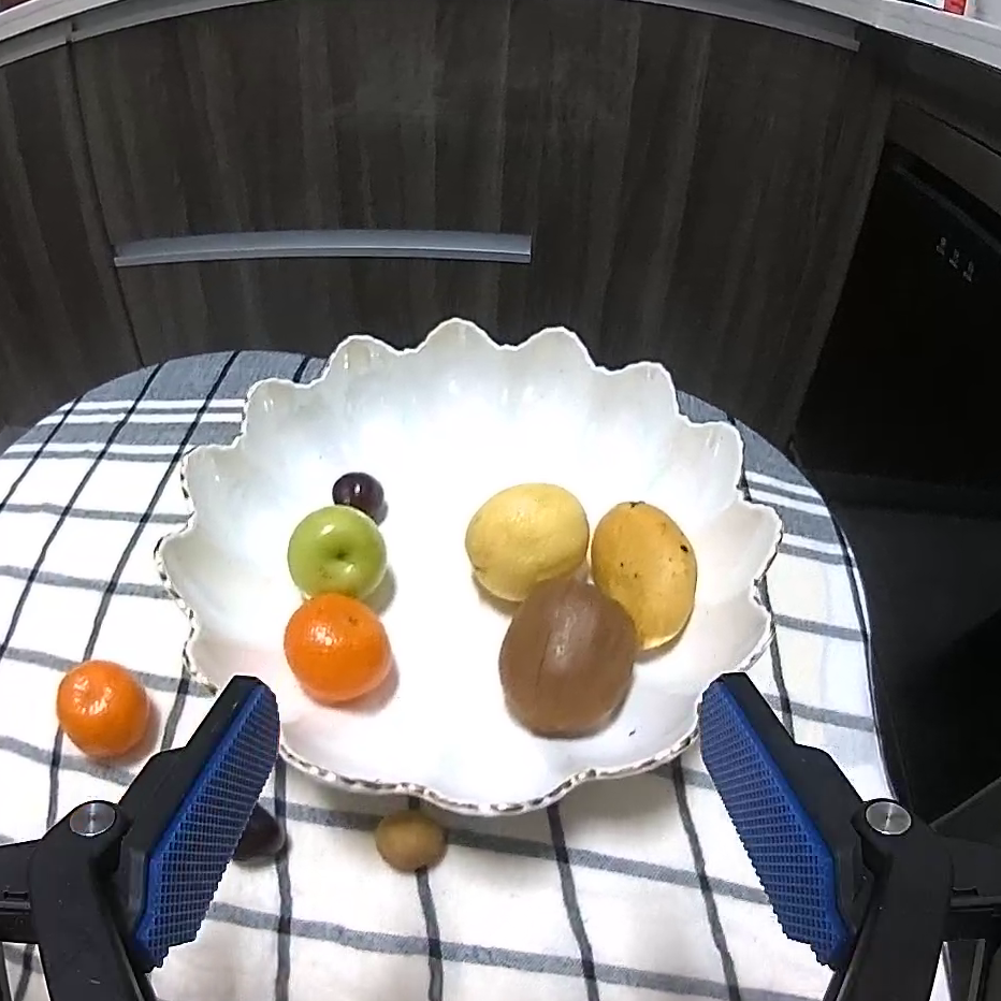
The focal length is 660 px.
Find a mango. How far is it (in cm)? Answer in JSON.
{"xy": [644, 570], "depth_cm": 29.7}
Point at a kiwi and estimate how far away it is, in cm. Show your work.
Location: (566, 672)
Endpoints: (550, 578), (583, 737)
Apparent size = sqrt((583 - 550)**2 + (737 - 578)**2) = 162 px
Physical size ~ 6.9 cm
Distance = focal length * physical size / apparent size = 660 * 6.9 / 162 = 28.1 cm
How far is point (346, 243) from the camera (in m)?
0.788
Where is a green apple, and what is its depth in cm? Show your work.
Location: (336, 550)
Endpoints: (287, 551), (386, 553)
Apparent size = sqrt((386 - 287)**2 + (553 - 551)**2) = 99 px
Physical size ~ 4.7 cm
Distance = focal length * physical size / apparent size = 660 * 4.7 / 99 = 31.3 cm
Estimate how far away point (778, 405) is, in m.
0.922
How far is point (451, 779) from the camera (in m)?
0.252
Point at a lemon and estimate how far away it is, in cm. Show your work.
Location: (525, 541)
Endpoints: (471, 568), (582, 507)
Apparent size = sqrt((582 - 471)**2 + (568 - 507)**2) = 127 px
Physical size ~ 5.9 cm
Distance = focal length * physical size / apparent size = 660 * 5.9 / 127 = 30.7 cm
